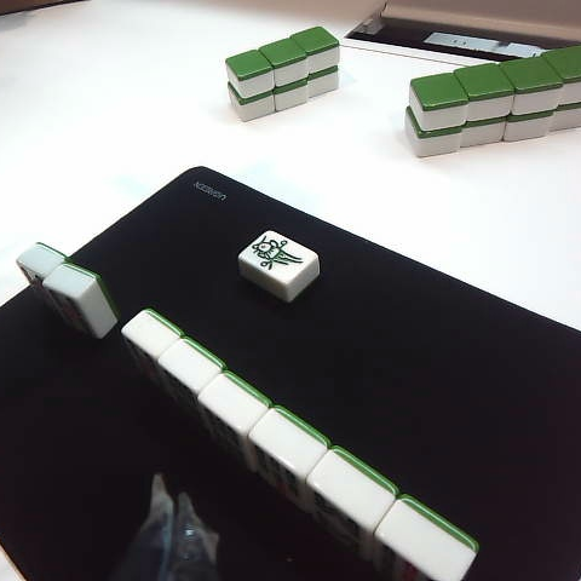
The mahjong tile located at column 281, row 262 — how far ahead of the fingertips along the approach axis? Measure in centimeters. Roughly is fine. 25
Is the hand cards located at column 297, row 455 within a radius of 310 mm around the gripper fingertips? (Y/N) Y
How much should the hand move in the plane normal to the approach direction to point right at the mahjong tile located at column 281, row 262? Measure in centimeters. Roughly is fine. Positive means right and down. [4, 9]
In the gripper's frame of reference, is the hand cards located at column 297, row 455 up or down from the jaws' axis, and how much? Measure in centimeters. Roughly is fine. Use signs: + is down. 10
